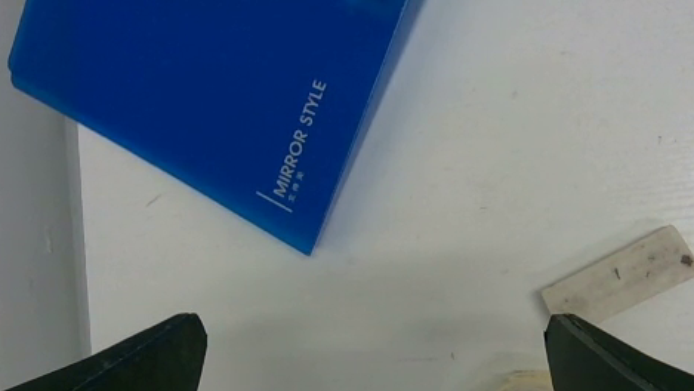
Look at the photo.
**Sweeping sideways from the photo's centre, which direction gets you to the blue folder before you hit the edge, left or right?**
left

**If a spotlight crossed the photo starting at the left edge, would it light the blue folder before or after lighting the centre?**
before

